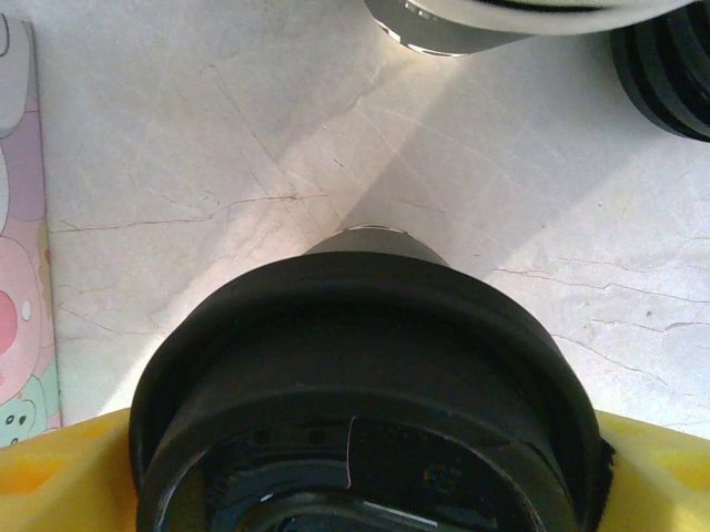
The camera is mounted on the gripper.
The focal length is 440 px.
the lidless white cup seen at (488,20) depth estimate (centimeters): 6.3
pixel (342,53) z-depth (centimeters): 16.2
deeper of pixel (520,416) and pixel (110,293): pixel (110,293)
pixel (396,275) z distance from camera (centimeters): 6.8
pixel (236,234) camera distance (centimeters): 18.5
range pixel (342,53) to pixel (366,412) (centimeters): 14.3
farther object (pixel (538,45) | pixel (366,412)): pixel (538,45)
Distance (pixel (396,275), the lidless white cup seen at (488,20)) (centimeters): 4.0
